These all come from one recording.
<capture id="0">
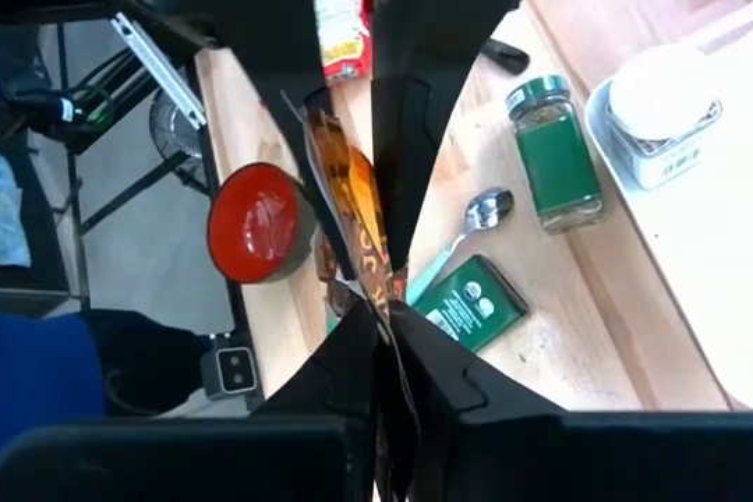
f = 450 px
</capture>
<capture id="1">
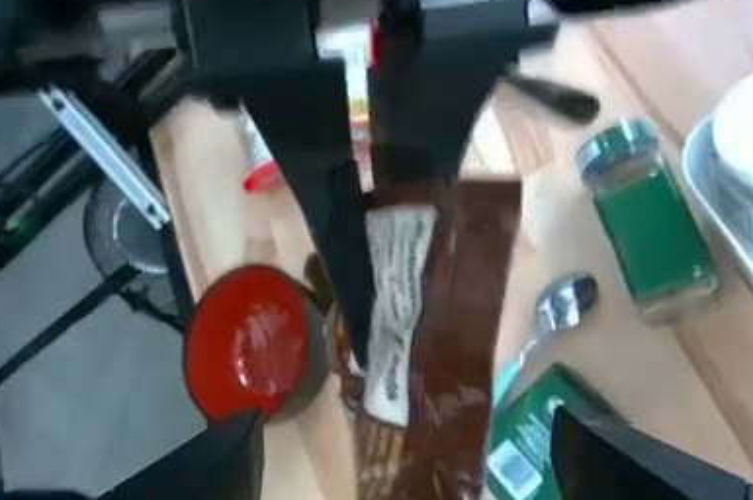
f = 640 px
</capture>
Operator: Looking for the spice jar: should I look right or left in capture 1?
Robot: Right.
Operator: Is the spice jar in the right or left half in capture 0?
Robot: Right.
